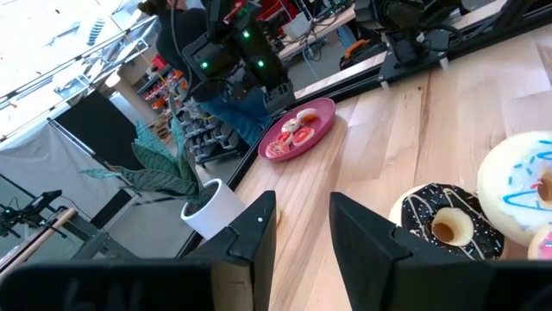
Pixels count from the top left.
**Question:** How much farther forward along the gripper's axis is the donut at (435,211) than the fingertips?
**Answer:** That'd be 4in.

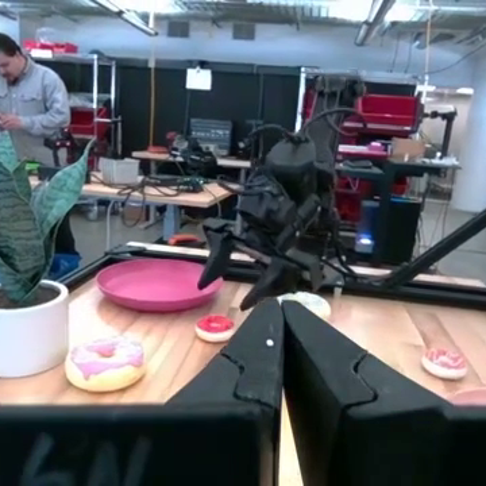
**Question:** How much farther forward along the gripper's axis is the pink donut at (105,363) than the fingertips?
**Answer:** That'd be 11in.

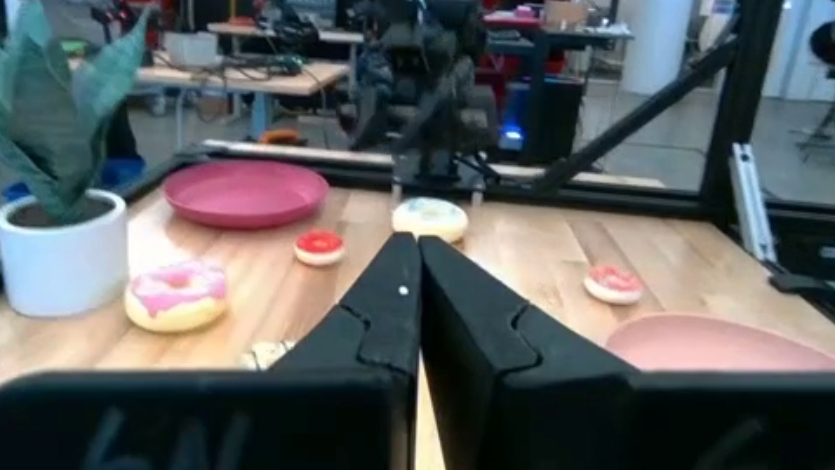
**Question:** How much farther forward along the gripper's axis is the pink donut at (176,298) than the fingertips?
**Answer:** That'd be 11in.

